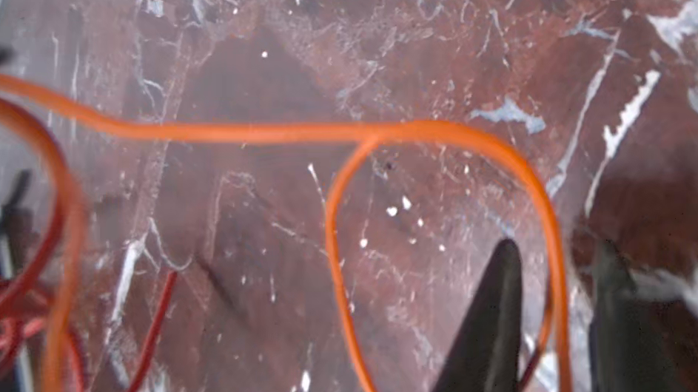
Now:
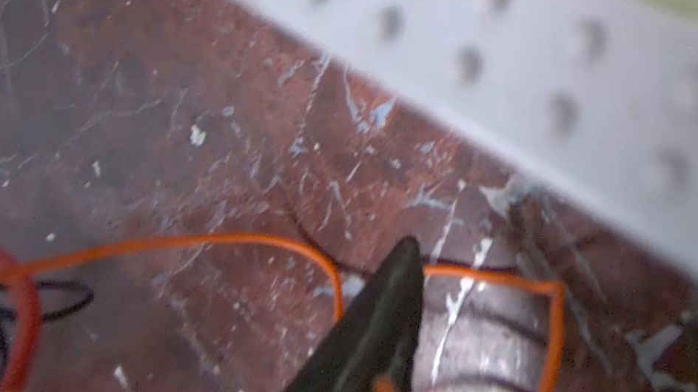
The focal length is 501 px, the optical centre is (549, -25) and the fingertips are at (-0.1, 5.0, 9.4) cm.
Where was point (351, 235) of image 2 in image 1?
[509, 64]
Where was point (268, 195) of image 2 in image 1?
[432, 22]
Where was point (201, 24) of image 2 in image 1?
out of view
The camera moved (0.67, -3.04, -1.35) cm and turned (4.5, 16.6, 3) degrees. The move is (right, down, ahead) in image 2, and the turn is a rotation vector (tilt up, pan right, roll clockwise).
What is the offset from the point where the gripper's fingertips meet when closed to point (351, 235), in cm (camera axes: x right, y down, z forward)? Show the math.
In image 1: (509, 64)
Lens distortion: small, but non-square pixels can throw off triangulation
Depth ≈ 12.4 cm
Right of the camera ≈ -4.9 cm
Down from the camera ≈ 6.0 cm
From the fingertips = (right, down, depth) - fingertips = (-4.9, 6.0, 12.4) - (-0.1, 5.0, 9.4) = (-4.8, 1.0, 3.0) cm
Between the fingers? no
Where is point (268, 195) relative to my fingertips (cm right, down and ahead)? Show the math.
In image 1: (432, 22)
Lens distortion: small, but non-square pixels can throw off triangulation
Depth ≈ 13.4 cm
Right of the camera ≈ -7.5 cm
Down from the camera ≈ 5.5 cm
From the fingertips = (right, down, depth) - fingertips = (-7.5, 5.5, 13.4) - (-0.1, 5.0, 9.4) = (-7.4, 0.5, 4.0) cm
Between the fingers? no
